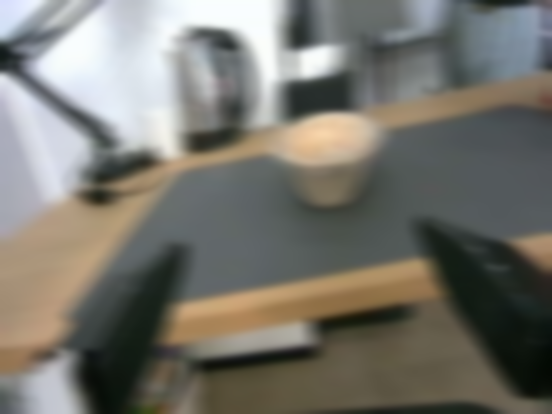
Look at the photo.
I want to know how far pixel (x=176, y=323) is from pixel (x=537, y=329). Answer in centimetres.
Just about 24.0 centimeters.
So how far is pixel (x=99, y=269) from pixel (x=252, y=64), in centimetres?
Just about 62.1 centimeters.
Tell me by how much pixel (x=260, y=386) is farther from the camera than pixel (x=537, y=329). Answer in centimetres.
Pixel (x=260, y=386) sits 111.0 centimeters further back.
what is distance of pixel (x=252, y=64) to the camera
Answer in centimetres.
81.8 centimeters.
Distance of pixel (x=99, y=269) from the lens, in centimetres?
Pixel (x=99, y=269) sits about 34.0 centimeters away.
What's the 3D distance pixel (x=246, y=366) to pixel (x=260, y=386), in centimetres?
It's about 11.0 centimeters.
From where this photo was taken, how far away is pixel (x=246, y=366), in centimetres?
126.3 centimeters from the camera.
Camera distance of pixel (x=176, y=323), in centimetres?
Somewhere near 24.6 centimeters.
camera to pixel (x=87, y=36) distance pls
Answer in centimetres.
Looks like 80.3 centimeters.
